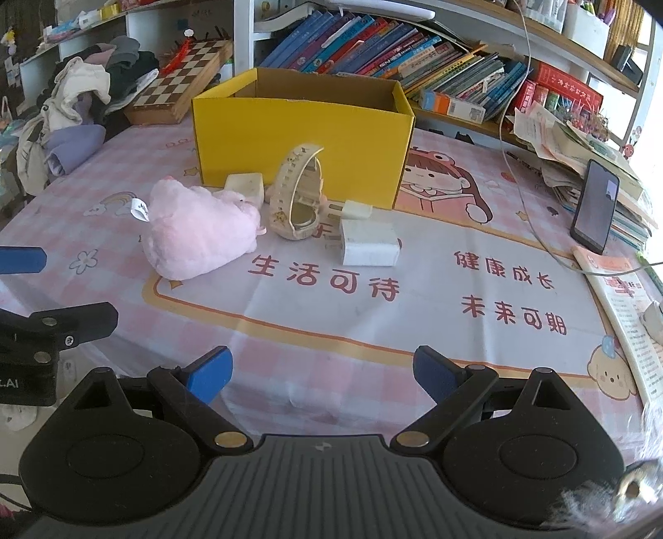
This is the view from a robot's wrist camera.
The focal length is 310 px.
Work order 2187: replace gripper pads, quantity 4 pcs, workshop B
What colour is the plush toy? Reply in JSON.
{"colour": "pink"}
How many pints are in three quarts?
Six pints
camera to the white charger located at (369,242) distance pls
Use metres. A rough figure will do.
Seen from the camera, the white charger located at (369,242) lies at a depth of 0.27 m.
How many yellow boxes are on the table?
Just one
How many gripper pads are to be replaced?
4 pcs
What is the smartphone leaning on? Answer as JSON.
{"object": "smartphone", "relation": "leaning on", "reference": "stack of books and papers"}
